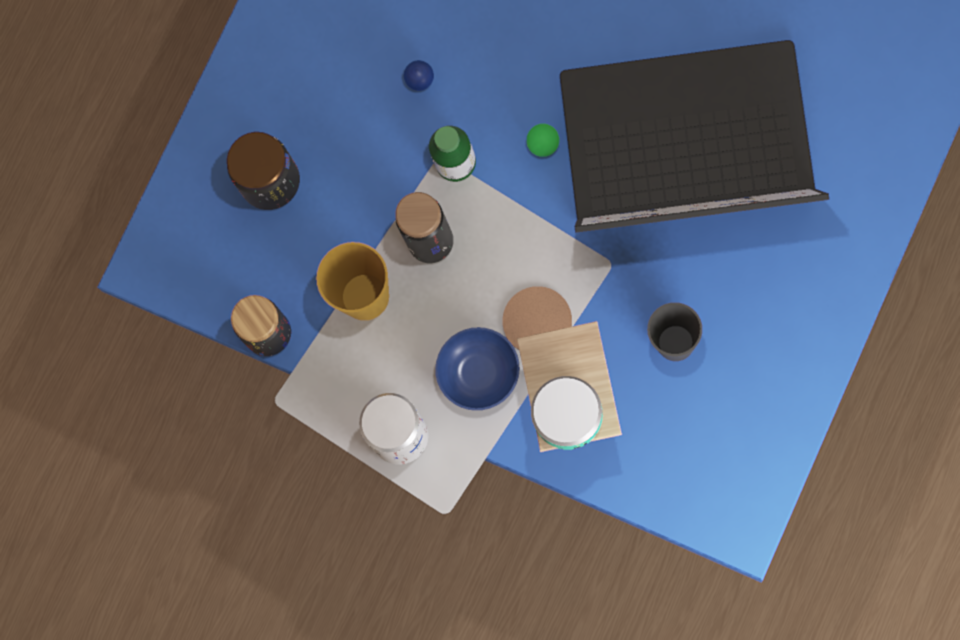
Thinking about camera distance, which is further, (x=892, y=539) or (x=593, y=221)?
(x=892, y=539)

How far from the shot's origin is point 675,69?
3029 mm

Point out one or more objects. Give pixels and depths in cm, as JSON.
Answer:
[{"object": "jar", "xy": [261, 325], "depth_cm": 291.8}, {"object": "cup", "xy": [354, 280], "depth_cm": 301.8}]

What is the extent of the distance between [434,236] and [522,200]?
0.578 ft

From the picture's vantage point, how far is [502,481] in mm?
3670

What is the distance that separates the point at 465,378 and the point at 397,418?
0.478 feet

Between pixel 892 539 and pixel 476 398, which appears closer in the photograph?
pixel 476 398

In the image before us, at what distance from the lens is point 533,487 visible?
12.020ft

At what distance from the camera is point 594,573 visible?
142.79 inches

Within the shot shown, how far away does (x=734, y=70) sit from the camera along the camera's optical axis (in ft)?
9.913

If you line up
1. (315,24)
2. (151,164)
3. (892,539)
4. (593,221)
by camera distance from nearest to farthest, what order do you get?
(593,221), (315,24), (892,539), (151,164)

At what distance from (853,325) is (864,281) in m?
0.059

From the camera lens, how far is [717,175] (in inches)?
117.86

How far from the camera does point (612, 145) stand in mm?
3016

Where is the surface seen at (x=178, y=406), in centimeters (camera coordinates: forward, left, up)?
(374.4, 48.2, -13.8)

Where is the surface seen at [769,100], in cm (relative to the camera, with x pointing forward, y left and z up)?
(300.9, -37.2, 28.2)

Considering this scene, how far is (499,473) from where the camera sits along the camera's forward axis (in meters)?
3.673

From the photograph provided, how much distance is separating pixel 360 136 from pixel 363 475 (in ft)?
2.611
